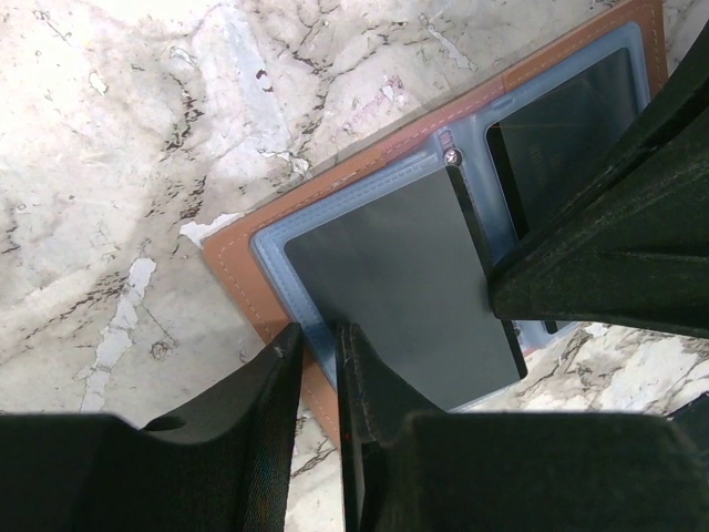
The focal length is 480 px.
[INFO] the surface at <697, 87> camera distance: 11cm.
[INFO] Euclidean the surface at <374, 401>–the surface at <191, 28>: 10cm.
[INFO] the surface at <140, 142>/the surface at <569, 314> farther from lens: The surface at <569, 314>.
[INFO] depth to the surface at <191, 28>: 12cm.
[INFO] depth of the surface at <374, 401>: 8cm.
[INFO] more remote of the surface at <145, 358> and the surface at <599, 408>: The surface at <599, 408>.
[INFO] distance between the surface at <599, 408> and the surface at <569, 314>: 11cm.
